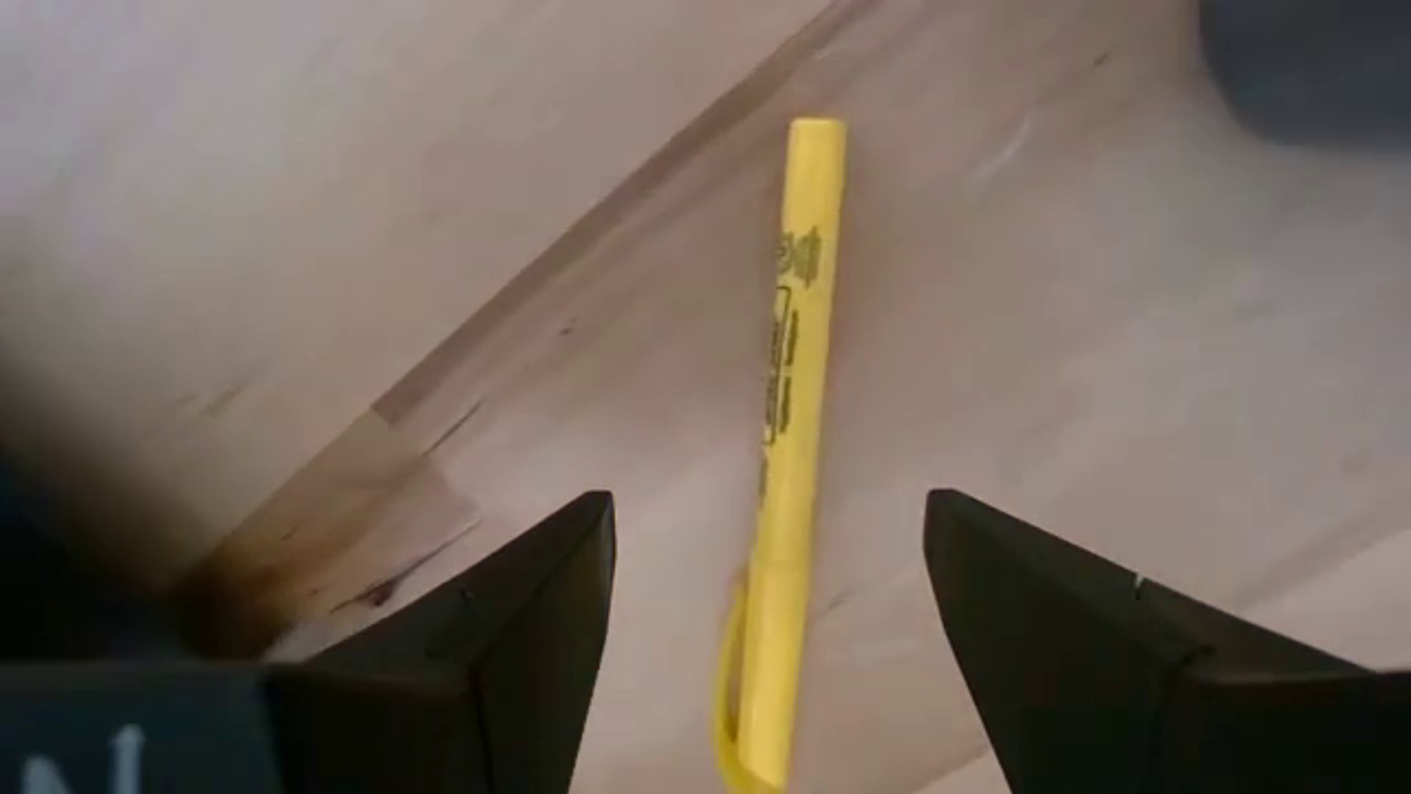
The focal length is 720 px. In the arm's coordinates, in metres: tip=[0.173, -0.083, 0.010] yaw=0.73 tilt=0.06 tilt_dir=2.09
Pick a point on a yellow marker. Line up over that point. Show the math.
Yellow marker: at (772, 605)
Spot straight below the gripper: (766, 473)
Offset right in the image ≈ 0.002 m
Offset up in the image ≈ -0.027 m
Image right, in the arm's axes = (cos(yaw), sin(yaw)) = (cos(0.73), sin(0.73)) = (0.745, 0.667)
Image up, in the arm's axes = (-sin(yaw), cos(yaw)) = (-0.667, 0.745)
Move = offset right × image right + offset up × image up = 0.002 × (0.745, 0.667) + (-0.027) × (-0.667, 0.745) = (0.019, -0.019) m
Goal = tip + move = (0.173, -0.083) + (0.019, -0.019) = (0.192, -0.102) m
Distance to move = √(0.019² + (-0.019)²) = 0.027 m
Lined up before moving (within 0.02 m)? 0.027 ≥ 0.02, so no
